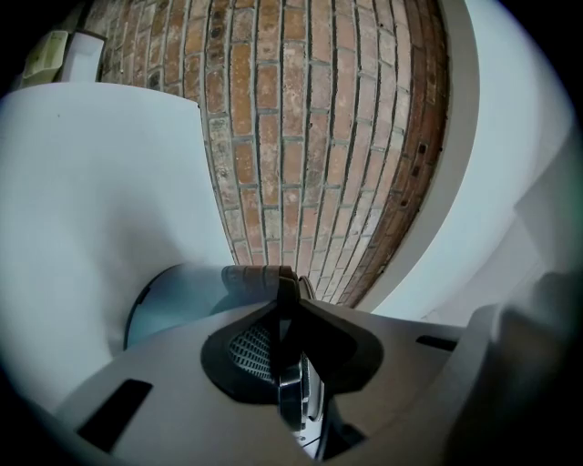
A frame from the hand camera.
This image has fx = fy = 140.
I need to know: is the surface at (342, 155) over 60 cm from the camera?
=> nope
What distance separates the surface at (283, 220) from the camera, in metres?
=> Roughly 0.419 m.
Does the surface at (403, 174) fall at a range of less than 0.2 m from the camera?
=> nope
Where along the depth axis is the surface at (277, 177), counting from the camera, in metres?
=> It's about 0.341 m away.
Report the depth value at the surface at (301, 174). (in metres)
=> Estimated at 0.341 m.
